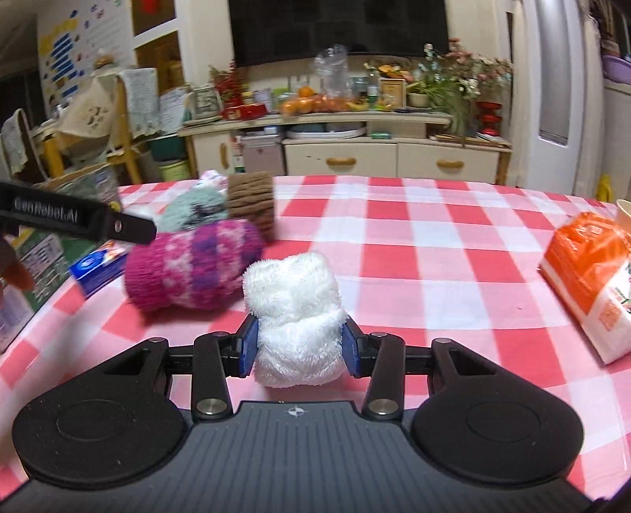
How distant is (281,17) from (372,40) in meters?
0.494

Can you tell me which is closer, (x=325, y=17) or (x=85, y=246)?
(x=85, y=246)

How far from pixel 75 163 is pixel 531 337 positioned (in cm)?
211.9

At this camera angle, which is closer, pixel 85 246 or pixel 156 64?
pixel 85 246

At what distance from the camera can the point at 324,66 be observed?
3.909 ft

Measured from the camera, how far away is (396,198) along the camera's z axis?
1.321 feet

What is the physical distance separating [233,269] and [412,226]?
0.219 metres

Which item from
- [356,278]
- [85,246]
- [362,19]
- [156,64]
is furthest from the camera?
[156,64]

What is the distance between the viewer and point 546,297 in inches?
8.28

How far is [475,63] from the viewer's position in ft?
3.531

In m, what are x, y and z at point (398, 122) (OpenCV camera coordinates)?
(0.455, -0.592, 1.223)

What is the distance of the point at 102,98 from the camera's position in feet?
3.883

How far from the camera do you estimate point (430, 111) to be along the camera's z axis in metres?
1.209

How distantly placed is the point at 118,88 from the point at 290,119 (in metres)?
0.964

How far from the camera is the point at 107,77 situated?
1.134 metres

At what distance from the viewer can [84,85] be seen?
1.067m

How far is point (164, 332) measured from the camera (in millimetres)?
220

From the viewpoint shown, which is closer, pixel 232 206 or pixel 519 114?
pixel 232 206

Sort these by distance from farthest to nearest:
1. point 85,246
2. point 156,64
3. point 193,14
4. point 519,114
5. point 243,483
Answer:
point 156,64 → point 193,14 → point 519,114 → point 85,246 → point 243,483

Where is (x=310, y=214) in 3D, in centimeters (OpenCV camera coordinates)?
(1.5, -4.7, 38.4)

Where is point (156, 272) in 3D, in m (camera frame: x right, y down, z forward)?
(-0.109, 0.016, 0.211)

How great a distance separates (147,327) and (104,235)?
0.115m

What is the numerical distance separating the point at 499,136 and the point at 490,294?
1452mm
